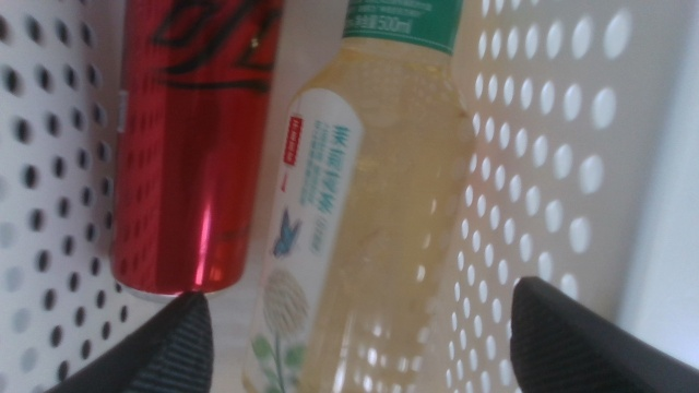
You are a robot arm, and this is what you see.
Judging from the image, how far is the point at (x=606, y=19) from the pale-yellow tea bottle seen at (x=360, y=207)?
(A) 62.3 centimeters
(B) 29.3 centimeters
(C) 13.8 centimeters
C
The pale-yellow tea bottle seen at (x=360, y=207) closer than 25 centimeters to the lens?
(A) Yes
(B) No
A
How far is the point at (x=403, y=85) located from the point at (x=121, y=189)?
(A) 12.0 centimeters
(B) 25.6 centimeters
A
I need the actual distance from the point at (x=546, y=84) to the point at (x=462, y=47), not the on-screen one.
(A) 2.7 centimeters
(B) 4.2 centimeters
B
Please tell me the depth of the point at (x=121, y=189) as seen from the camera.
(A) 37.2 centimeters
(B) 10.8 centimeters
(C) 20.0 centimeters
C
